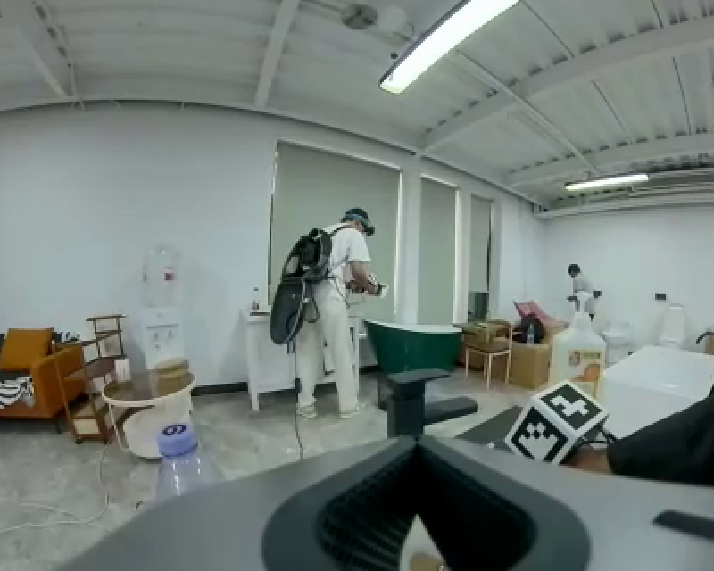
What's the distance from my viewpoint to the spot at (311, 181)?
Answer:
283.9 centimetres, roughly.
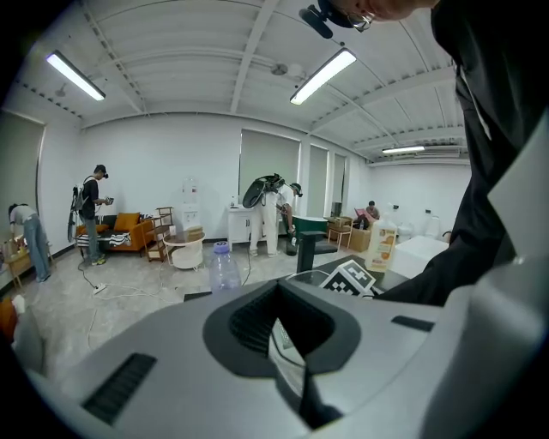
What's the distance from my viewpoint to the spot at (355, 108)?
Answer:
164.7 centimetres, roughly.
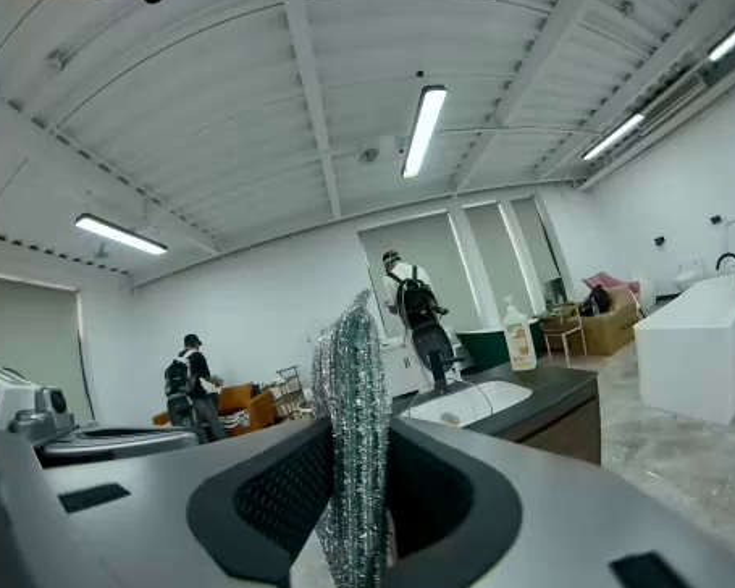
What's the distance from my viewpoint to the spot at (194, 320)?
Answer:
322.5 centimetres, roughly.
